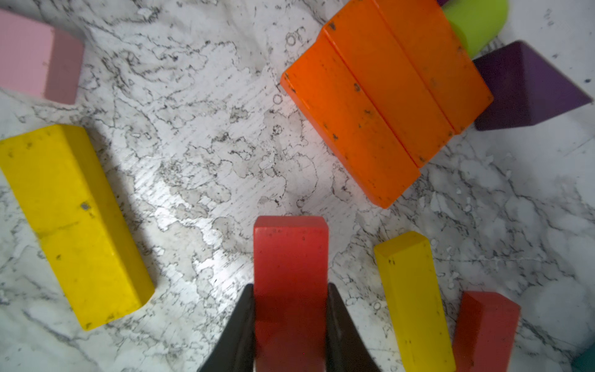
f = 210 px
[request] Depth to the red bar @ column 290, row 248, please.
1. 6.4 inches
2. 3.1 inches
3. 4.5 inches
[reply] 2. 3.1 inches
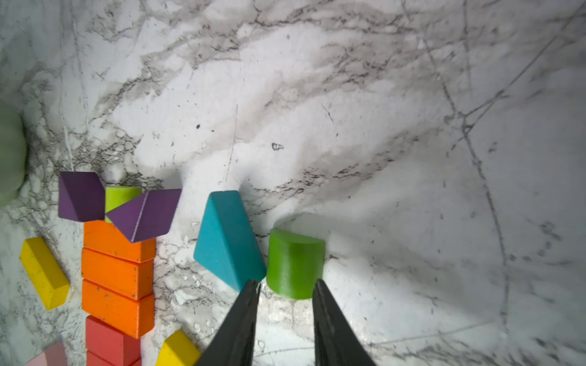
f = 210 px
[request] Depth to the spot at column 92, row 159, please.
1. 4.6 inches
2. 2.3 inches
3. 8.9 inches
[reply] 3. 8.9 inches
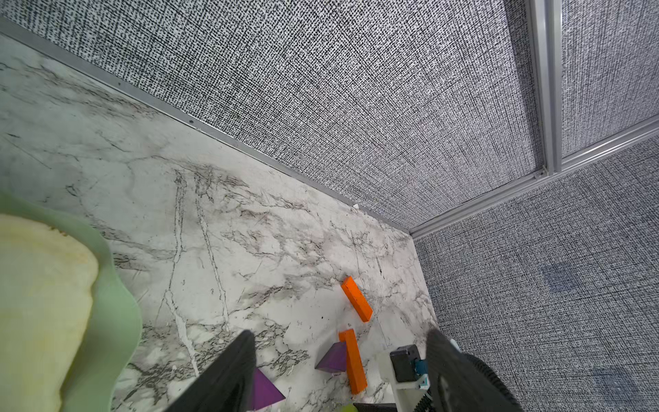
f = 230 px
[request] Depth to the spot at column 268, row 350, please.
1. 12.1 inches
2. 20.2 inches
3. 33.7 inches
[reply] 1. 12.1 inches
